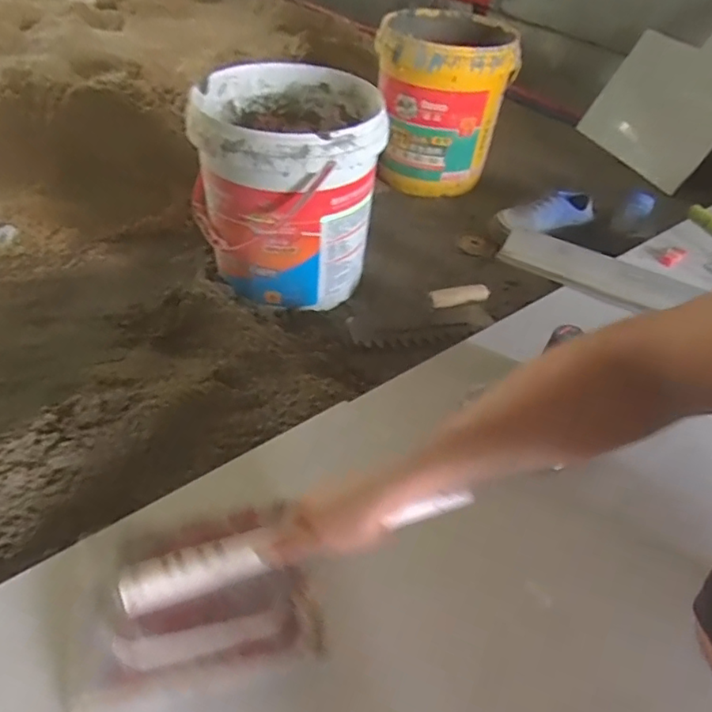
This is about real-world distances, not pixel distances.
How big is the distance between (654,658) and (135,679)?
1.638 ft

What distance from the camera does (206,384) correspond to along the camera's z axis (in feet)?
2.54

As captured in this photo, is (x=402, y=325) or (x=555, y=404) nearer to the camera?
(x=555, y=404)

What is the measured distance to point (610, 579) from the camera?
0.62 meters

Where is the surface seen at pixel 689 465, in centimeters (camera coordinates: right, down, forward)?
(42.4, 13.9, 72.1)

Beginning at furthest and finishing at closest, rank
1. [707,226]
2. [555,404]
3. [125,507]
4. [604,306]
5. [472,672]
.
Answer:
1. [707,226]
2. [604,306]
3. [125,507]
4. [472,672]
5. [555,404]

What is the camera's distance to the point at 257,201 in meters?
0.86

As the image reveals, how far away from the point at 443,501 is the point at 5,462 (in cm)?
48.5

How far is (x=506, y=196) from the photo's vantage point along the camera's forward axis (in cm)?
139.8

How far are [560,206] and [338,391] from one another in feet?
2.54

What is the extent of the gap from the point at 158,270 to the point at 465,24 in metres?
0.92

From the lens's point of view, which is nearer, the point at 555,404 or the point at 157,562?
the point at 555,404

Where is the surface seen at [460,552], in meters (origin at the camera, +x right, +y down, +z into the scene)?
(0.112, 0.210, 0.604)

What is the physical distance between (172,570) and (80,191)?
3.425 ft

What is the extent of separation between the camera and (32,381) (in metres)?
0.89

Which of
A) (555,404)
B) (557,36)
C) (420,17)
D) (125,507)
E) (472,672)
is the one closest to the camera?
(555,404)

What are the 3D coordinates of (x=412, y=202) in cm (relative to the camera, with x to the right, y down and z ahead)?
(13.8, -37.6, 138.6)

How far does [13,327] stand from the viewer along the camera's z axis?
966 millimetres

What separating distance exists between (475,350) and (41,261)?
82.6 centimetres

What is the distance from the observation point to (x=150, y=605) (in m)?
0.50

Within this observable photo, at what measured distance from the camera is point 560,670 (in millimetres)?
568

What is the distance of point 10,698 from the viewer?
0.48 m

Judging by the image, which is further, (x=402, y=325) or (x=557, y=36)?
(x=557, y=36)
